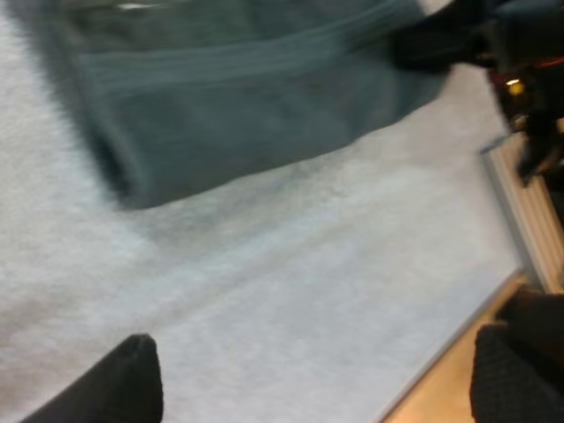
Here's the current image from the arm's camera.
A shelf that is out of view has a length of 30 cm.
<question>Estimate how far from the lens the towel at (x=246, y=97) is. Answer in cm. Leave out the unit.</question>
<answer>36.0</answer>
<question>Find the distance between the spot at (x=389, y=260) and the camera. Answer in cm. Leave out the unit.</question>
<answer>43.5</answer>
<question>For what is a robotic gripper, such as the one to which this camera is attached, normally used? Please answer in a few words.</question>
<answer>Grasping and moving objects.</answer>
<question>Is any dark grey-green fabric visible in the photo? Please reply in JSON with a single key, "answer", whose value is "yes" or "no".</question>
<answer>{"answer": "yes"}</answer>
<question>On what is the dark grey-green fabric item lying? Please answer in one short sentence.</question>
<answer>The dark grey-green fabric item is lying on a pale, light grey surface.</answer>
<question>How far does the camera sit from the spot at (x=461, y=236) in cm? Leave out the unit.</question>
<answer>51.2</answer>
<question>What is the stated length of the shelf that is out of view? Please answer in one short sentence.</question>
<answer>The stated length of the shelf is 30 cm.</answer>
